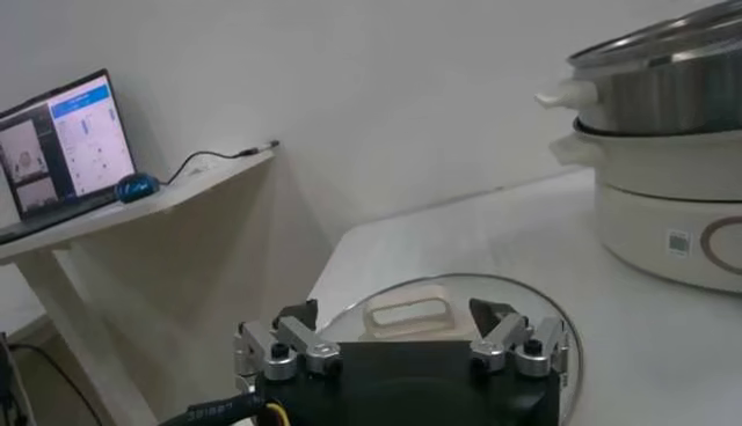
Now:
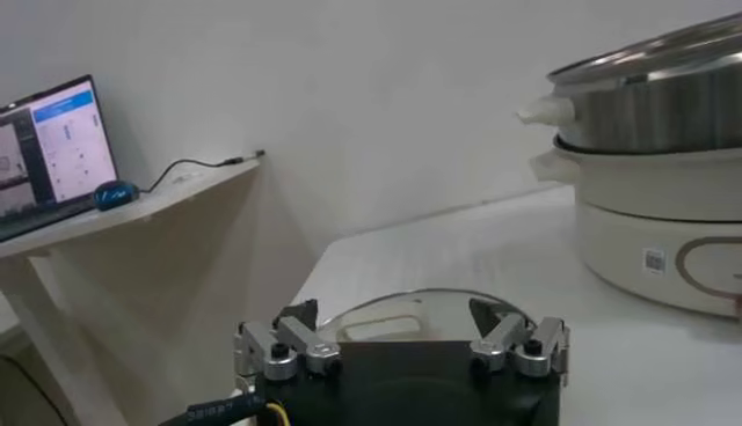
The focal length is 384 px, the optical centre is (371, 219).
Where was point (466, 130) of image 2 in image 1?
[480, 116]
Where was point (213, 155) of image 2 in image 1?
[229, 146]
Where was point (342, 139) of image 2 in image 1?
[356, 128]
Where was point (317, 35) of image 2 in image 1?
[329, 24]
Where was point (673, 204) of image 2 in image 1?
[698, 185]
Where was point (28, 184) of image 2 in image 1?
[48, 179]
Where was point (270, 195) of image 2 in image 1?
[285, 185]
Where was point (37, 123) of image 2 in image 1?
[55, 118]
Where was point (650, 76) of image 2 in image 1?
[676, 57]
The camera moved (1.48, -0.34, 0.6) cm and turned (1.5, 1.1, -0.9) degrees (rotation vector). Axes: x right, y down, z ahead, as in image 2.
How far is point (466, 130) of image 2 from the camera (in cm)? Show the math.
Same point in image 1: (480, 116)
Lens distortion: small
With the camera's turn undone = (480, 116) rotated by (-1.5, -1.1, 0.9) degrees = (473, 129)
Parallax in x = 473 − 466 = 7 px, too small to triangulate
Estimated depth ≈ 71.3 cm
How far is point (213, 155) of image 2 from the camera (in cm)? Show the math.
Same point in image 1: (229, 146)
Lens distortion: small
With the camera's turn undone = (229, 146) rotated by (-1.5, -1.1, 0.9) degrees = (222, 154)
Parallax in x = 222 − 213 = 9 px, too small to triangulate
Estimated depth ≈ 78.6 cm
